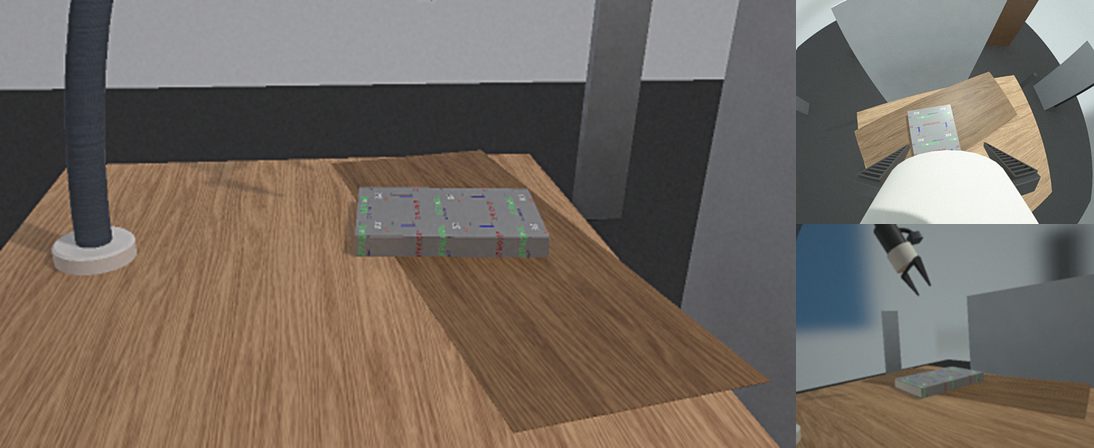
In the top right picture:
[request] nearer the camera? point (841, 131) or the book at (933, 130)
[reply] The book at (933, 130) is nearer.
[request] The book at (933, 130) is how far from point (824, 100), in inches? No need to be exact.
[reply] Estimated: 83 in.
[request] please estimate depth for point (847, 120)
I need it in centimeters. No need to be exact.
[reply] It's about 122 cm away.
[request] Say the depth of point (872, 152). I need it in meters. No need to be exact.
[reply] Approximately 0.37 m.
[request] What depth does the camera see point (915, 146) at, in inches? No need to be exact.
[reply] Roughly 15 in from the viewpoint.
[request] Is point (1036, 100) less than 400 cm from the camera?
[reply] yes
